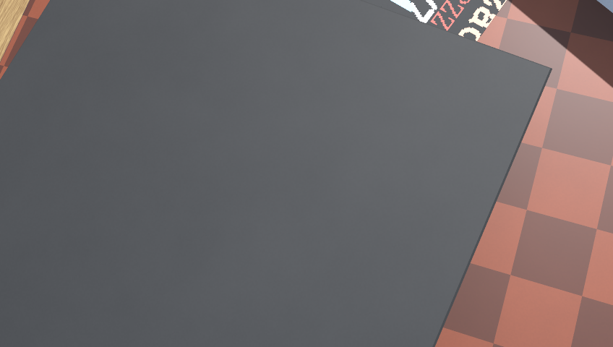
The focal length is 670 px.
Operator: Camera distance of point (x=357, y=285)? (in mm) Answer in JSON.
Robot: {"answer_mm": 239}
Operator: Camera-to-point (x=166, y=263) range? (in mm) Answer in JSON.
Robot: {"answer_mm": 249}
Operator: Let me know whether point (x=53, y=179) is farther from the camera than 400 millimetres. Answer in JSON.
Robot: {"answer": false}
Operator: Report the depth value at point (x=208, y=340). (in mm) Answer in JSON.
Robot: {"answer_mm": 239}
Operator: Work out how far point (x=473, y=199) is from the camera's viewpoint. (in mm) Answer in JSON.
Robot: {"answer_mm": 243}
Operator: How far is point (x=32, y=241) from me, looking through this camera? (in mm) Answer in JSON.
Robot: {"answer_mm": 258}
